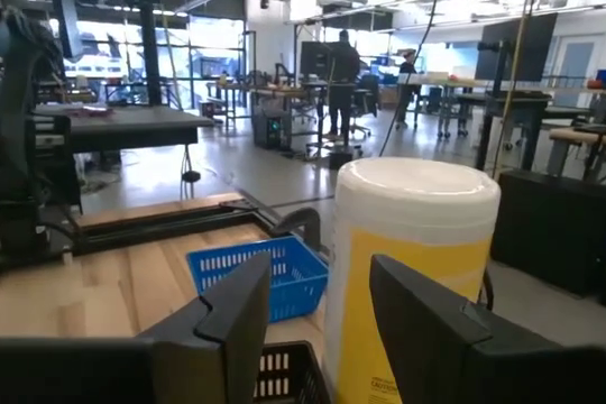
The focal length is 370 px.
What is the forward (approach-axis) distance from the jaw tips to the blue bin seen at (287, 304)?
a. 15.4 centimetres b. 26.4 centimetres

b

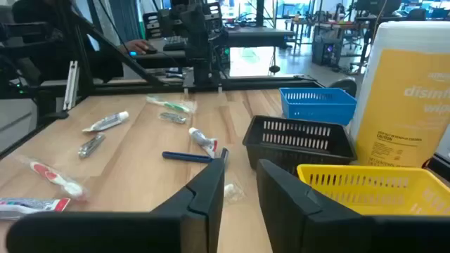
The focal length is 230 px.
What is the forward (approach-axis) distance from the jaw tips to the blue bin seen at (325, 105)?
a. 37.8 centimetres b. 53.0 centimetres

a

